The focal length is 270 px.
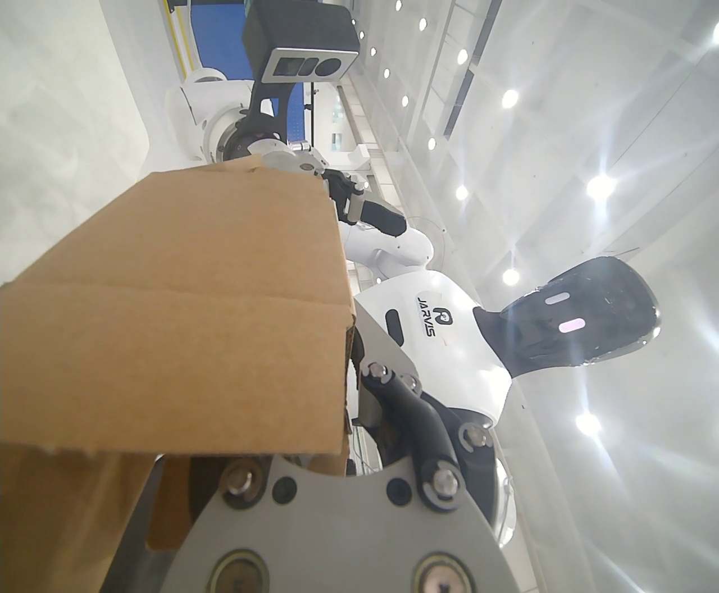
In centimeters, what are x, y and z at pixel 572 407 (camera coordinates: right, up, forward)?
(312.7, -144.2, 349.9)

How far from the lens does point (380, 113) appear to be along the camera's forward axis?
22.474ft

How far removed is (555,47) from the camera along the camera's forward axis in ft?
11.200

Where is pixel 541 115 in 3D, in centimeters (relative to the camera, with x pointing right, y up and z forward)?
(299.5, 280.9, 381.7)

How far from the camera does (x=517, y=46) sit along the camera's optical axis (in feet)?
12.793

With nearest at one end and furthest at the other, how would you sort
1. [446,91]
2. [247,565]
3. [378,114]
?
[247,565] < [446,91] < [378,114]

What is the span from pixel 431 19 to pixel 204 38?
17.403 ft

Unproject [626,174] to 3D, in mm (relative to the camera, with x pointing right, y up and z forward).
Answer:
(3506, 1573, 3033)

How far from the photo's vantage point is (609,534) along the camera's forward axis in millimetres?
2895

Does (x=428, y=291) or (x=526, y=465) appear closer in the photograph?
(x=428, y=291)

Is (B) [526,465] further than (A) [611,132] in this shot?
Yes

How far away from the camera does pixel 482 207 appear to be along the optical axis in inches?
190.85

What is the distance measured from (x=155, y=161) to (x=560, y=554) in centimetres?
657.4

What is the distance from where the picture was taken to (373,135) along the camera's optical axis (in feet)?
22.662

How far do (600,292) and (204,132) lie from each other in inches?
22.74

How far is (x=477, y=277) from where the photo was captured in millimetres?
5031

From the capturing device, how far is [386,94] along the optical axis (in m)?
6.714

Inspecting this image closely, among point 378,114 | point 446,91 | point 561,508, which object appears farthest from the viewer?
point 378,114

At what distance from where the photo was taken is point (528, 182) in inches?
162.78

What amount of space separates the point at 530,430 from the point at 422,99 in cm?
660.1

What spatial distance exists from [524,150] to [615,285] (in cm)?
507.5

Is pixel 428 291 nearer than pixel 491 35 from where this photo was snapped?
Yes

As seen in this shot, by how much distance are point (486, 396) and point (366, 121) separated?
8.192m
